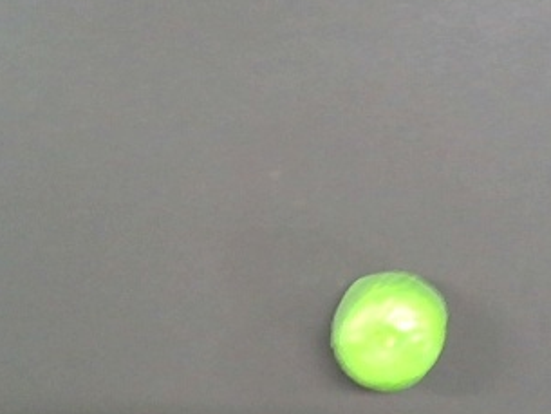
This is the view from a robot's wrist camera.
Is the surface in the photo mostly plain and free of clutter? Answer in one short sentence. Yes, the surface is mostly plain and uncluttered.
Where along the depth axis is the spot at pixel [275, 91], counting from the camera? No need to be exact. That's 19 in.
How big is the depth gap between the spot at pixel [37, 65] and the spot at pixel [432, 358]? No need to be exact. It's 4 in deeper.
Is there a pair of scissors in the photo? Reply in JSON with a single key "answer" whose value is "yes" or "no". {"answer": "no"}
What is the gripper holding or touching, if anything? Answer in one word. Nothing
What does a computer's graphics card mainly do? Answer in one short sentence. It renders the images that are shown on the screen.
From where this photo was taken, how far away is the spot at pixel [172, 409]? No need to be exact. Roughly 19 in.
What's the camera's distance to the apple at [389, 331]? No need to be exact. Somewhere near 16 in.
